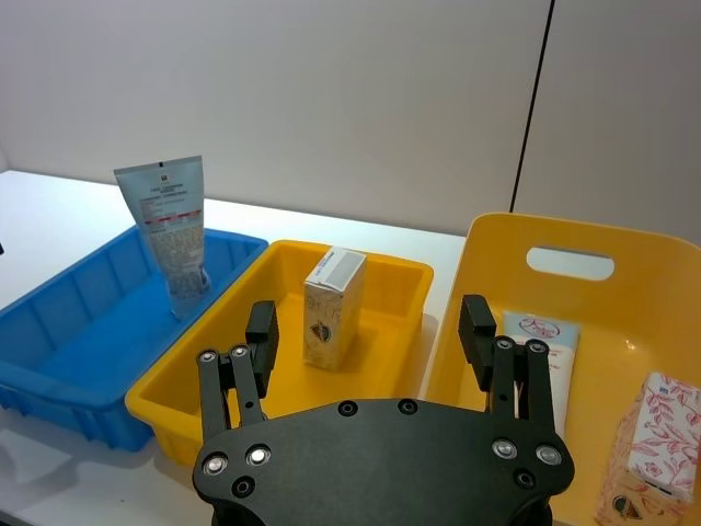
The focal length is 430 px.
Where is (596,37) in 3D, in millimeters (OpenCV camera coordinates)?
(240, -219, 419)

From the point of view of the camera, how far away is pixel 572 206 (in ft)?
1.700

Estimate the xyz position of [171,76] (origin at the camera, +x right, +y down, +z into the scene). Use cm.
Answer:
(-25.1, -25.7, 59.3)

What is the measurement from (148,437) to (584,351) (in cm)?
39.0

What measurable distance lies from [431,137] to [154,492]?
1.488 feet

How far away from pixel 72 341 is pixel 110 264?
0.278 feet

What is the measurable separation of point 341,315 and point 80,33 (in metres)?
0.580

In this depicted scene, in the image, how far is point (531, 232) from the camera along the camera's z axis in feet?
1.292

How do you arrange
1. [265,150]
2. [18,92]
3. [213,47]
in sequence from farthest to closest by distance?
[18,92] > [265,150] > [213,47]

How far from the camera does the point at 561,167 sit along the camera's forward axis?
496mm

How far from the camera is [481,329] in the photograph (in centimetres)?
16.1

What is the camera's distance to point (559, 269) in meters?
0.538

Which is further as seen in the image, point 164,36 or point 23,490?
point 164,36

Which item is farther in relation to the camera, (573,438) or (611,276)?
(611,276)

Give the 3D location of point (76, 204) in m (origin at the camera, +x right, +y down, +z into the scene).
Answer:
(-0.435, -0.089, 0.672)

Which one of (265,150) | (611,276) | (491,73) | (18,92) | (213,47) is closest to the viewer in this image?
(611,276)

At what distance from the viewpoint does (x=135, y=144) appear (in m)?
0.681

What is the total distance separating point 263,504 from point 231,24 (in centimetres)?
56.7

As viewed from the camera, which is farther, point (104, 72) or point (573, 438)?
point (104, 72)

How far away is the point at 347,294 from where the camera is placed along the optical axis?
0.344m

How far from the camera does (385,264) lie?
426 millimetres

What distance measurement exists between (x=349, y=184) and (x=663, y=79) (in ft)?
1.202

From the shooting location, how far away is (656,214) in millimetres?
492
